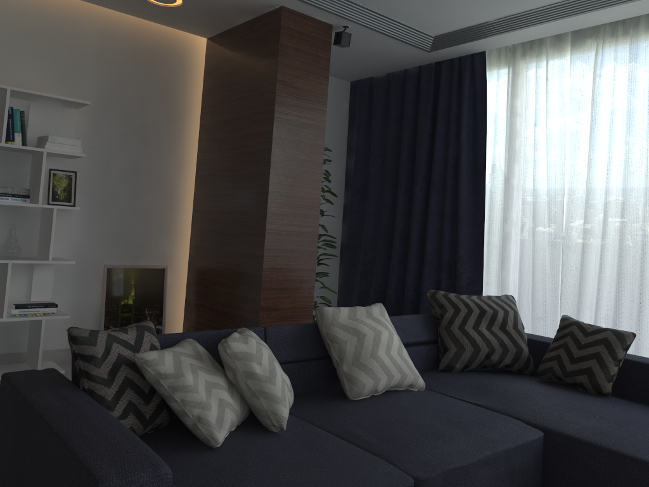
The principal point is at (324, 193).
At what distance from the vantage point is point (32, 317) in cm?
355

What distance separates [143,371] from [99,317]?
250 cm

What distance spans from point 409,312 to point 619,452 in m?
2.65

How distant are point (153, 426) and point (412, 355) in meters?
1.59

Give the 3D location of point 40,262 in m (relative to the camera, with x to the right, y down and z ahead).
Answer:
(-1.82, 0.44, 3.58)

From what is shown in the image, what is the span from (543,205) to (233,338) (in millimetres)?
2781

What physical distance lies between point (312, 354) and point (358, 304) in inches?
103

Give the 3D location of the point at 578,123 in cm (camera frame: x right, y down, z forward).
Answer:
(176, -49, 389)

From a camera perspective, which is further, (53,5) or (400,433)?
(53,5)

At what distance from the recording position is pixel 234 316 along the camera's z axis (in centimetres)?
387

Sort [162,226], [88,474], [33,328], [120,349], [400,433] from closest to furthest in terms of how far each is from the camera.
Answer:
1. [88,474]
2. [120,349]
3. [400,433]
4. [33,328]
5. [162,226]

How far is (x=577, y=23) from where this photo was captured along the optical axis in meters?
3.74

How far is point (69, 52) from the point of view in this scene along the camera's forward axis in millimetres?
3995

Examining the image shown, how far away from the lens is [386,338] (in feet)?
8.83

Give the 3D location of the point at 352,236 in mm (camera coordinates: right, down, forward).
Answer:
(272, 411, 5396)

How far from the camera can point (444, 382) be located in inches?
115

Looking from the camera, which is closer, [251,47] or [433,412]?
[433,412]

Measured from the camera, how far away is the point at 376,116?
5.27 m

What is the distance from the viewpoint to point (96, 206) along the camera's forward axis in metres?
4.11

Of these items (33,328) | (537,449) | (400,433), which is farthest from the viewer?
(33,328)

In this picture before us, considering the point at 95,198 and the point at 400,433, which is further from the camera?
the point at 95,198

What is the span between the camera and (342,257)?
547cm

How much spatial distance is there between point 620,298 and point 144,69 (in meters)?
3.75
